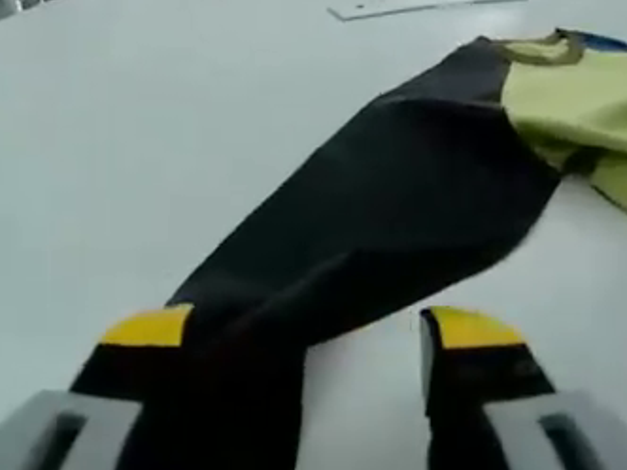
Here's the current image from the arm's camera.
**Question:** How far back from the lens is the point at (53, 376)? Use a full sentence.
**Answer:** The camera is separated from the point at (53, 376) by 0.156 metres.

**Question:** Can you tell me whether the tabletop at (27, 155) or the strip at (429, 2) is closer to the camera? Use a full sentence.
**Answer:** Depth-wise, of the tabletop at (27, 155) and the strip at (429, 2), the nearer is the tabletop.

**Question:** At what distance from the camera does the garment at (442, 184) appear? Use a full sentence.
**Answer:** The distance between the lens and the garment at (442, 184) is 0.218 metres.

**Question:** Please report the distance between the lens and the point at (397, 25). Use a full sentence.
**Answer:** Seen from the camera, the point at (397, 25) lies at a depth of 0.377 metres.

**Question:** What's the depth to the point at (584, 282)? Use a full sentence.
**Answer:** Seen from the camera, the point at (584, 282) lies at a depth of 0.169 metres.

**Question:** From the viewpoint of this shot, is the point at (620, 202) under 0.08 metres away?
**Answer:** No

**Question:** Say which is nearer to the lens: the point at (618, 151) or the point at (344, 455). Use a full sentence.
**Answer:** Of the point at (618, 151) and the point at (344, 455), nearest the camera position is the point at (344, 455).

